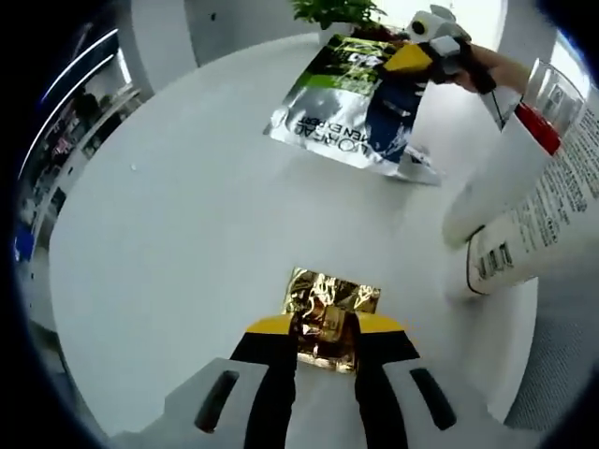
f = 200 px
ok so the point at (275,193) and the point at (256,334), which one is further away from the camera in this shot The point at (275,193) lies farther out.
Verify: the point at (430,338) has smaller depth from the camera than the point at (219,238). yes
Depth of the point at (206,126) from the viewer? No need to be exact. About 240 millimeters.
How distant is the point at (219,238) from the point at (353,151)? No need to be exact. Straight line: 128 millimeters.
